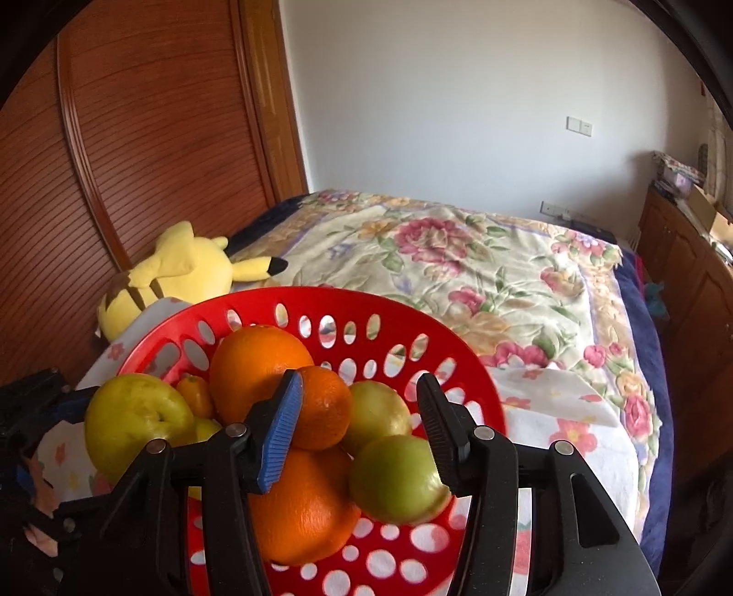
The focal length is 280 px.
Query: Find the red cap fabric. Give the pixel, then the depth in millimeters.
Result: not in the image
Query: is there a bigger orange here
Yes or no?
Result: yes
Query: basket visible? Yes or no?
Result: yes
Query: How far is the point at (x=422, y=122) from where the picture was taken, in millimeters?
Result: 1500 mm
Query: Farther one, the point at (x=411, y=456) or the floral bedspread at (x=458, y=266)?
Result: the floral bedspread at (x=458, y=266)
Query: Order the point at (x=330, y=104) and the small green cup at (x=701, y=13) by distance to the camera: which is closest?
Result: small green cup not visible
